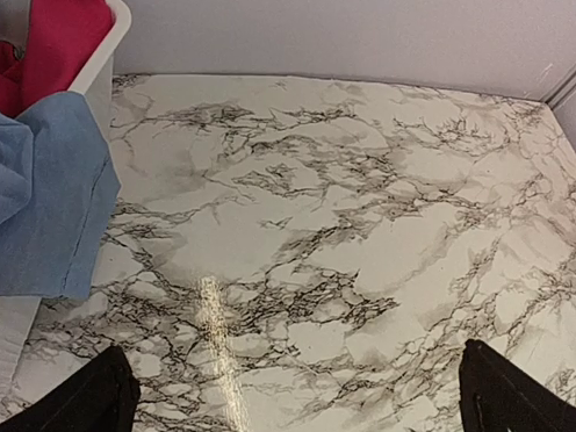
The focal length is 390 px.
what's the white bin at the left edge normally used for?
It's normally used for holding or storing things, such as laundry.
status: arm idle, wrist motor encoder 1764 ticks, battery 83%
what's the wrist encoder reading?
1764 ticks
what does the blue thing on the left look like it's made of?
It looks like soft woven fabric.
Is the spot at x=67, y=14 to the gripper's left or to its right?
left
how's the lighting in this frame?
Fairly dim, with a streak of glare on the surface
